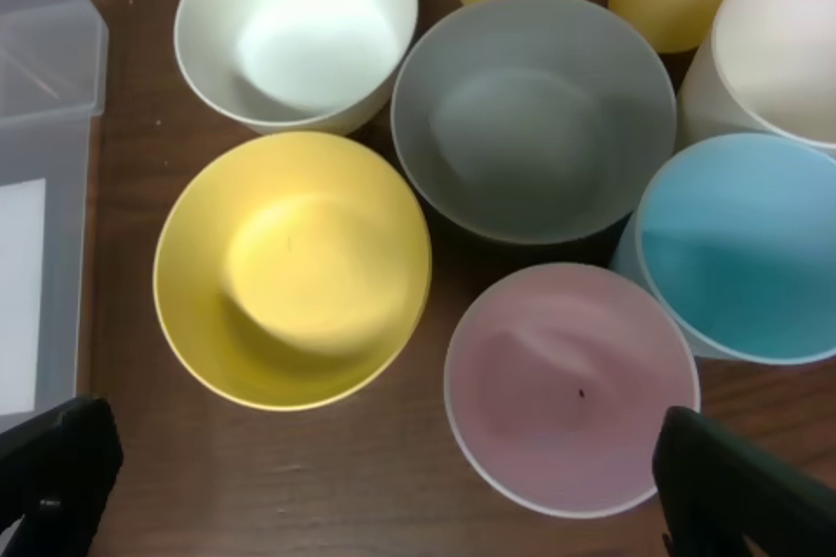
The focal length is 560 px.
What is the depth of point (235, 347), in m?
0.260
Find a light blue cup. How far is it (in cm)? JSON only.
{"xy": [758, 247], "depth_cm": 23.0}
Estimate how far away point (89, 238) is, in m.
0.300
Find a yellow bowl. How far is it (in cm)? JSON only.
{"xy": [292, 269], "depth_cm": 27.8}
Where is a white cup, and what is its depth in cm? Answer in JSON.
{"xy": [297, 16], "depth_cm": 31.6}
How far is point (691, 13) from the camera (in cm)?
24.5
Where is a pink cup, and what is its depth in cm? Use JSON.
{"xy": [569, 365], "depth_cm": 24.9}
